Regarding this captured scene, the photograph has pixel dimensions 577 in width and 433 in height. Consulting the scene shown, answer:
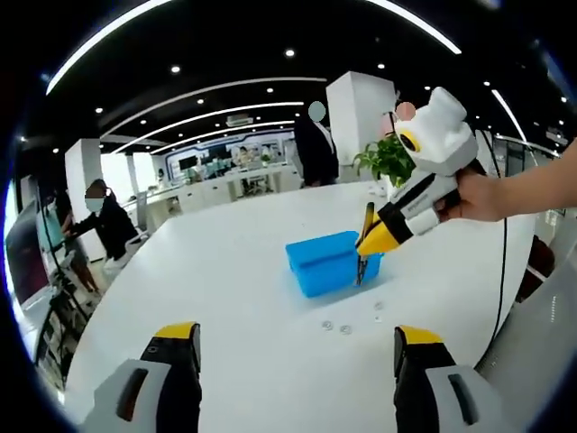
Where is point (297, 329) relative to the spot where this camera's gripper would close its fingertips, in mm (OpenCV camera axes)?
(-6, 87, 149)

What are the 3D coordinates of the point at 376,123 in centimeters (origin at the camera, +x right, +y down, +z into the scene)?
(132.2, -188.2, 263.5)

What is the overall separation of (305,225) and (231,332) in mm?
432

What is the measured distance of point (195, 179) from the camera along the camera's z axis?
13.680 feet

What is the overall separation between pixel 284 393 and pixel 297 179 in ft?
8.412

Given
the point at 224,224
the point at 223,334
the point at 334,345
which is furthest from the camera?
the point at 224,224

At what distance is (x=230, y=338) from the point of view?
0.251 metres

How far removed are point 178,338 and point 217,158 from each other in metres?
5.300

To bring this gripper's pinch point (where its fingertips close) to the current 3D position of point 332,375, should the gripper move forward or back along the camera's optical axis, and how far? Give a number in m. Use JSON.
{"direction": "forward", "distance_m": 0.071}

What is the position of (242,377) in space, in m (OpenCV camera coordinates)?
(-0.073, 0.188, 0.189)

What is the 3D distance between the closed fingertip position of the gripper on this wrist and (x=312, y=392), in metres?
0.140

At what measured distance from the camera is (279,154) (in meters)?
4.695

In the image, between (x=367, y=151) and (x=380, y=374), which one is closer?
(x=380, y=374)

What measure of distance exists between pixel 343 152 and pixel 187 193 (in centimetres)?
272.7

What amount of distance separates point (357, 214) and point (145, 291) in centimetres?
73.5

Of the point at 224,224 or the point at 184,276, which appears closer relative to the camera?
the point at 184,276

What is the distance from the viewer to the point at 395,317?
25.2 cm

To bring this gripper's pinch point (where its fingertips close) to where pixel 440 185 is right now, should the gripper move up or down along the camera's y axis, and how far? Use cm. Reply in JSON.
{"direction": "up", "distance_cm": 10.5}

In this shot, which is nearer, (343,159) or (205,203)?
(205,203)

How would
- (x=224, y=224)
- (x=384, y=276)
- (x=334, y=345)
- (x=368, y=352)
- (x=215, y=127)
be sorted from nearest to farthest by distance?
(x=368, y=352), (x=334, y=345), (x=384, y=276), (x=224, y=224), (x=215, y=127)

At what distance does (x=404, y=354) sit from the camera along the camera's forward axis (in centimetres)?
6.8

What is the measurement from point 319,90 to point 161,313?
4.815m

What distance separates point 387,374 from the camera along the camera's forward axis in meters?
0.170

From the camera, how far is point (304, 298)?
0.328 m

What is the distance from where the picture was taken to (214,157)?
175.22 inches

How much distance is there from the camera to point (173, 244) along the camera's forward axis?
60.0 centimetres

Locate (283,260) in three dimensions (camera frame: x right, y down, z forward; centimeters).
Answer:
(-3.6, 6.3, 45.4)
